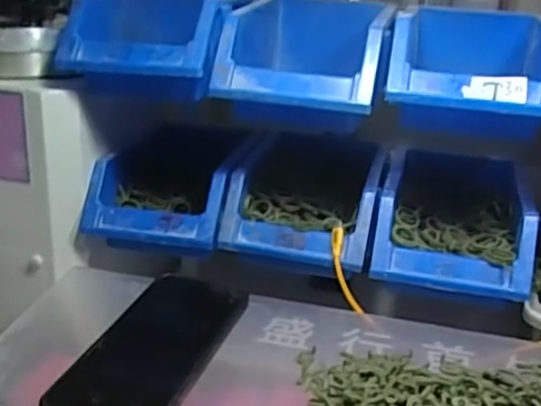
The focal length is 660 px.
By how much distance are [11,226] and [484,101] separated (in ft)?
1.319

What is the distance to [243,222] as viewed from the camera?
0.540 meters

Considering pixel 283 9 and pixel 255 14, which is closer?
pixel 255 14

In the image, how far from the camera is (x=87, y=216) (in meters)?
0.570

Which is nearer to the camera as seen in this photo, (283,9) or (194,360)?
(194,360)

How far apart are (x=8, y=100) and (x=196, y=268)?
29.5 cm

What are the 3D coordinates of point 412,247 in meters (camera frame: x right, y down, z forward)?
(0.112, 0.035, 0.513)

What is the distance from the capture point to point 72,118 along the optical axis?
1.784 ft

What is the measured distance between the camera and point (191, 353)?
436 mm

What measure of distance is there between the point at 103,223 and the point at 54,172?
0.058 m

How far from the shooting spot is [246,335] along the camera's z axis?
471 mm

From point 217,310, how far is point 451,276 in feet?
0.591

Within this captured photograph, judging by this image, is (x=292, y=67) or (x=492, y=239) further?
(x=292, y=67)

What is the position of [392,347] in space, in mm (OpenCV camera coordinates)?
(87, 103, 465)

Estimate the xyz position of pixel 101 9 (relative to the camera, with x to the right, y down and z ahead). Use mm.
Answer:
(-142, -162, 560)

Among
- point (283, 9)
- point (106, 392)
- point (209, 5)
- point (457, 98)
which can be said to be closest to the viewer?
point (106, 392)

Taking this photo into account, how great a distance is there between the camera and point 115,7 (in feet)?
1.913

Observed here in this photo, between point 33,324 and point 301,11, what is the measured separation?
1.199ft

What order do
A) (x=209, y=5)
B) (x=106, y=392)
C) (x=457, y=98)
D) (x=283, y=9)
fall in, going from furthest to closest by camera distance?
1. (x=283, y=9)
2. (x=209, y=5)
3. (x=457, y=98)
4. (x=106, y=392)

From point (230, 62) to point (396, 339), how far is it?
24.0 cm

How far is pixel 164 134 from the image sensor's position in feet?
2.264

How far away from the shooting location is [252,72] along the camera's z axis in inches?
19.67

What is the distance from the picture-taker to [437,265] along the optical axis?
50.5cm
